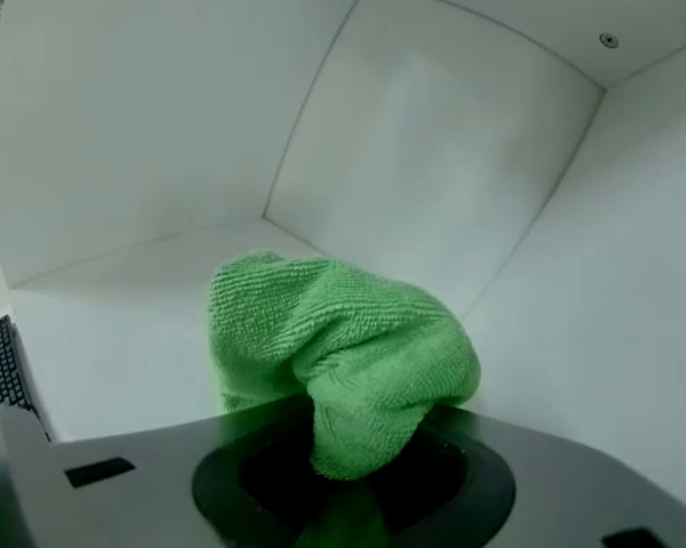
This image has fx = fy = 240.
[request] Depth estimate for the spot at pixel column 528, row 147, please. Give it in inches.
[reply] 6.7 inches
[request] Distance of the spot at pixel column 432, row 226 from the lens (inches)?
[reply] 8.9 inches
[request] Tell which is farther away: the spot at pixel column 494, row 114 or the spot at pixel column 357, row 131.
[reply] The spot at pixel column 357, row 131
